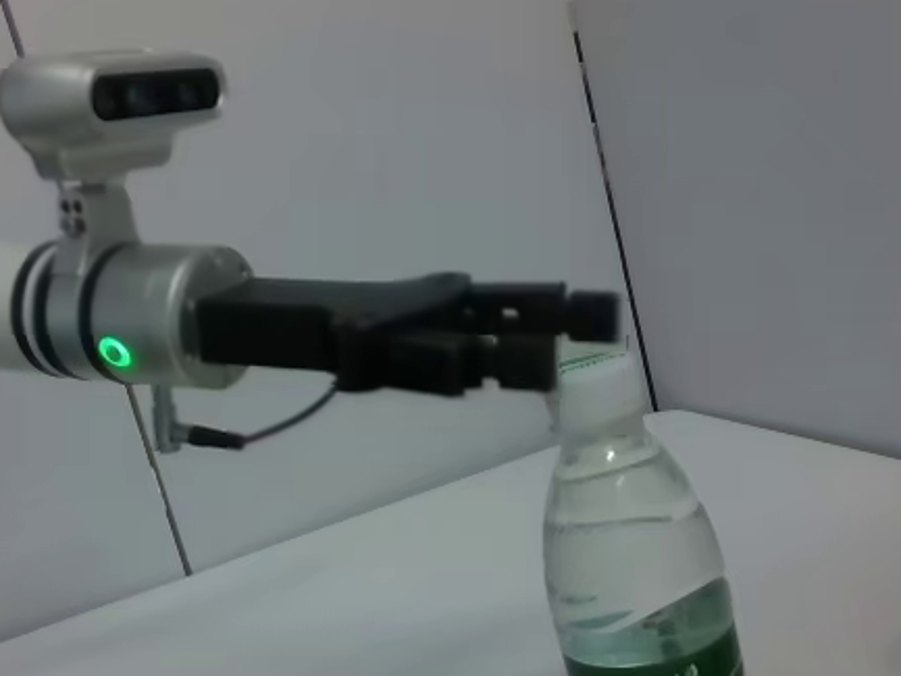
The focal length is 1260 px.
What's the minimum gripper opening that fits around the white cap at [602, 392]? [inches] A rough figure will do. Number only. 1
